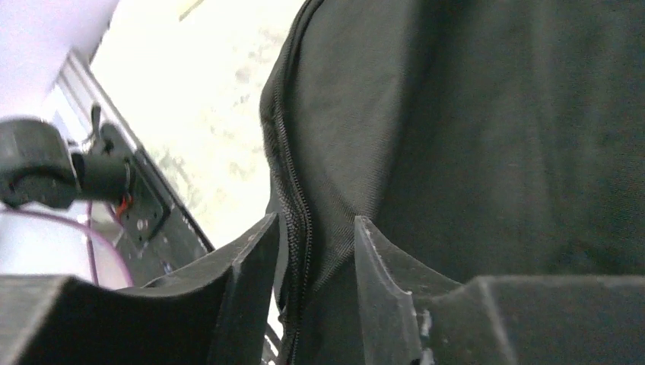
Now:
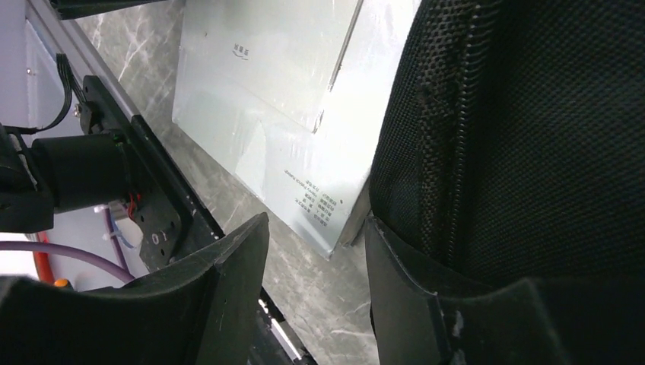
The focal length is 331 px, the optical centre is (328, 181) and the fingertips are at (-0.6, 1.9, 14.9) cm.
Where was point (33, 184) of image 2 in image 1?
[74, 176]
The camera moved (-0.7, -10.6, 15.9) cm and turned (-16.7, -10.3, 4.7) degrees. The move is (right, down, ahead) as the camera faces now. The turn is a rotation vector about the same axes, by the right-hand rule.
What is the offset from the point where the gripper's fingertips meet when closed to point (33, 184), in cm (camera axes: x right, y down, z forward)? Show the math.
Same point in image 1: (74, 176)
Lens distortion: small
Without the rotation = (74, 176) rotated by (16.7, 10.3, -4.7) degrees = (148, 100)
Parallax in x = 148 - 33 = 115 px
Pixels from centre = 148 - 328 = -180 px
Depth = (focal length * move right - pixels from centre * move ahead) / parallax = (331 * (-0.7) - (-180) * 15.9) / 115 = (-231.7 - (-2862)) / 115 = 2630.3 / 115 = 22.9 cm
Right of the camera ~ -20.7 cm
Down from the camera ~ 0.2 cm
Offset = (right, down, depth) - fingertips = (-20.7, 0.2, 22.9) - (-0.6, 1.9, 14.9) = (-20.1, -1.7, 8.0) cm
Would the fingertips close on that exact spot? no
